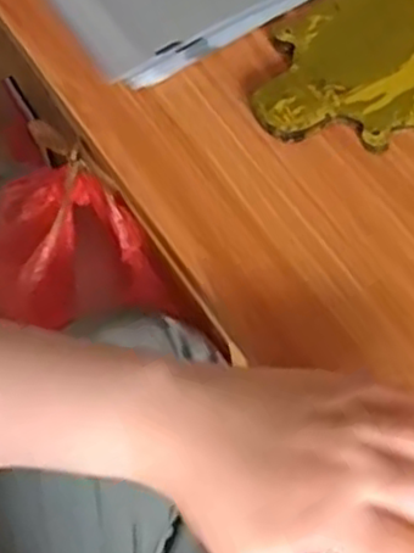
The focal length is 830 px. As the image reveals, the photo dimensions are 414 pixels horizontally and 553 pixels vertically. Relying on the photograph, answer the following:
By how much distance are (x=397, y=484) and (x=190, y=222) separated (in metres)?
0.182

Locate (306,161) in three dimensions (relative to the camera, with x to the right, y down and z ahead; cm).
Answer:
(5.6, -6.4, 46.0)

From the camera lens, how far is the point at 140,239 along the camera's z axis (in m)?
0.660

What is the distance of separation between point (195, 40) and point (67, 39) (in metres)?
0.076

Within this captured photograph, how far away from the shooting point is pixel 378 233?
0.435 m

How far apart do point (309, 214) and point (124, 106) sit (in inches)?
5.10

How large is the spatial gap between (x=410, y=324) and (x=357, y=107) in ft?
0.443

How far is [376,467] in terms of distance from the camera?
0.333 meters

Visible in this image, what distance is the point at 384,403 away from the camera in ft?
1.158

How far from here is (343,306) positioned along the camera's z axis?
1.385ft

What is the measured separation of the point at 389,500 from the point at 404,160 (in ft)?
0.664

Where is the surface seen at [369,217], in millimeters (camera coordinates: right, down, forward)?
(87, -32, 440)

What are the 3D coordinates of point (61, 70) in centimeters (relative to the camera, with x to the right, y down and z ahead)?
(-8.6, -12.3, 49.8)

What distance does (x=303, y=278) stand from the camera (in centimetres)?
42.9

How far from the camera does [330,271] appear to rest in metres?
0.429

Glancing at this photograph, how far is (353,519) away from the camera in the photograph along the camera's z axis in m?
0.330

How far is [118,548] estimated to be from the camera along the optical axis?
55.1 centimetres
